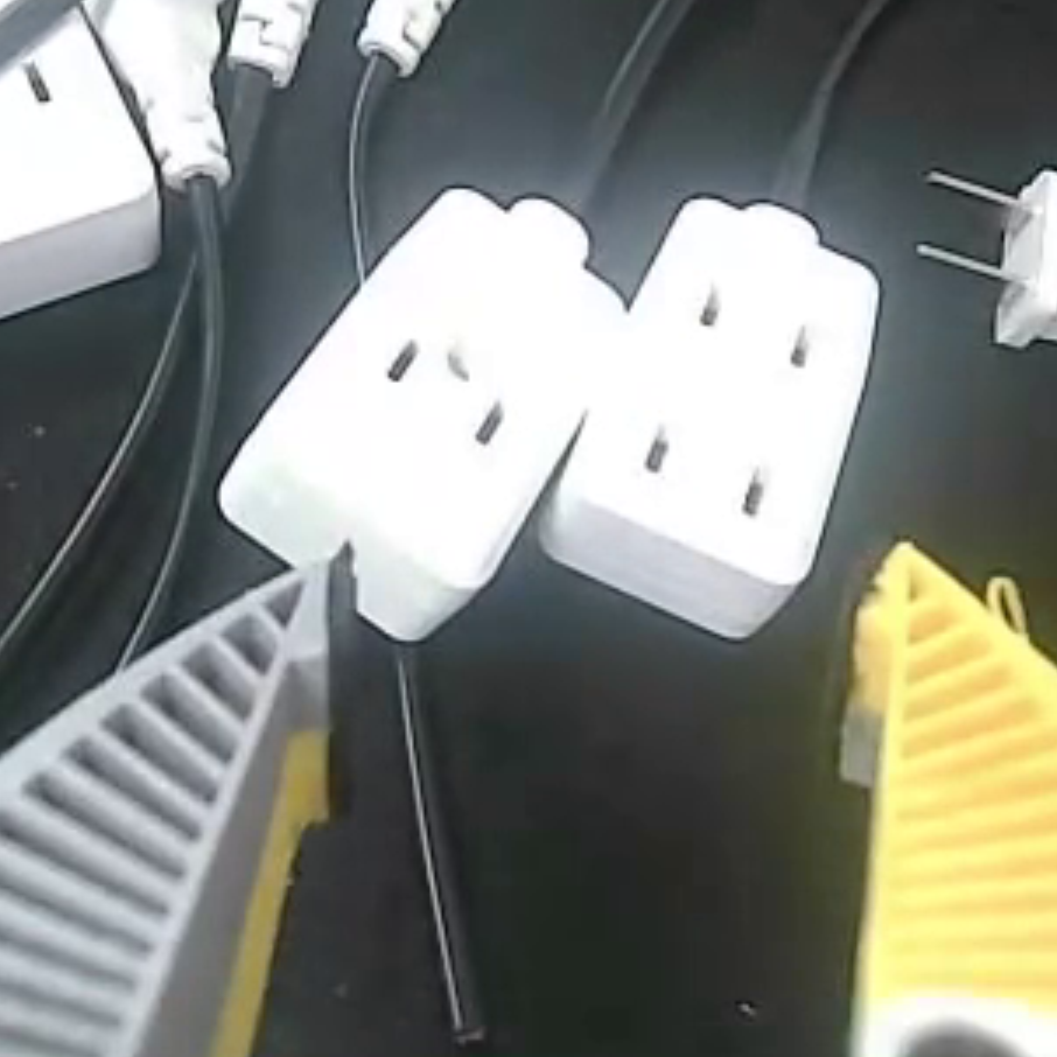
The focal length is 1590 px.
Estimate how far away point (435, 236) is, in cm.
19.3
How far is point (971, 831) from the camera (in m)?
0.096
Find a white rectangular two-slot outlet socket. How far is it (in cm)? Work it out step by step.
Pixel: (691, 498)
Endpoints: (614, 364), (840, 458)
Size in pixels = √((840 − 614)² + (458 − 364)²) = 245 px
Real size ≈ 2.9 cm
Depth = focal length × real size ÷ size in pixels = 1590 × 2.9 ÷ 245 = 18.8 cm
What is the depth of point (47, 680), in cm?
18.3
